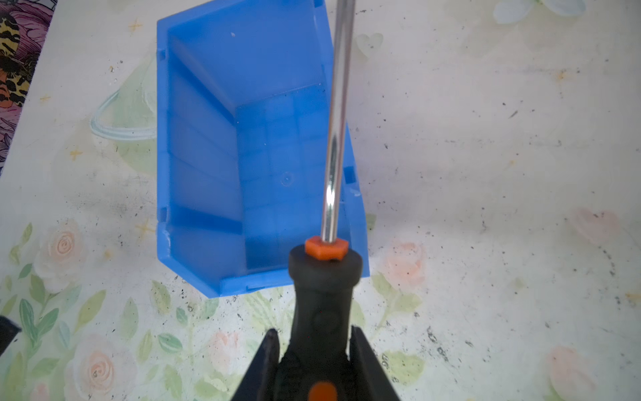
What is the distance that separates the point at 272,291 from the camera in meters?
0.261

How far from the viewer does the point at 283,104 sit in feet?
0.960

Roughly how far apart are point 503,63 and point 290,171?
265 millimetres

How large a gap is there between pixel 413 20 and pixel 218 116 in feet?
0.864

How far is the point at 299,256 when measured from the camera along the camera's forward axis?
0.267ft

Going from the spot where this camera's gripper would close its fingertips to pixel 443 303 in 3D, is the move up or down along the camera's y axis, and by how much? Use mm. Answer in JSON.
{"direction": "down", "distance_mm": 40}

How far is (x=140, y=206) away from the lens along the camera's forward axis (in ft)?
1.039

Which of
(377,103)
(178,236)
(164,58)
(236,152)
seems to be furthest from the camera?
(236,152)

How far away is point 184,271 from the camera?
0.181 m

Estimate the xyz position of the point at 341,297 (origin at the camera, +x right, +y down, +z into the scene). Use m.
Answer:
(0.009, 0.029, 0.077)

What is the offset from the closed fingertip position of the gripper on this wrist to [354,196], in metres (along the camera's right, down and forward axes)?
(0.027, -0.057, 0.051)

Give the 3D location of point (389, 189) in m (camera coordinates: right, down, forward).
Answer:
(0.084, -0.019, 0.253)

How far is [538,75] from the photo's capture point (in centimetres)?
24.1

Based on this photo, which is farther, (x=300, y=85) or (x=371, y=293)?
(x=300, y=85)

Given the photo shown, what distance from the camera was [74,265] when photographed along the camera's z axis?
325mm

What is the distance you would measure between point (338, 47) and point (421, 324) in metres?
0.243

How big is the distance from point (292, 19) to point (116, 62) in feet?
1.129

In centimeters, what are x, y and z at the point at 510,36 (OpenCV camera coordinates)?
(21.9, -18.1, 25.2)

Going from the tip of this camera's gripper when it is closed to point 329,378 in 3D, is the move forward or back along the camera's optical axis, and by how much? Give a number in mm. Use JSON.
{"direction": "back", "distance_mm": 21}

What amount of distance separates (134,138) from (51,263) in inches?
8.39

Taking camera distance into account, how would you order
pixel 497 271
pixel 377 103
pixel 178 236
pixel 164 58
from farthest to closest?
pixel 377 103 > pixel 497 271 > pixel 164 58 > pixel 178 236

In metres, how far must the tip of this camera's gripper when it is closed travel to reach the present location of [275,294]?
0.177

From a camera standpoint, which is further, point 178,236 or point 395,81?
point 395,81

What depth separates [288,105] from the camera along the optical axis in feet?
0.956

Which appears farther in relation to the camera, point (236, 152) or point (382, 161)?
point (236, 152)

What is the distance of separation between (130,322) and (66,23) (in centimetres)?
50.4

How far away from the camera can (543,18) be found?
24.8 centimetres
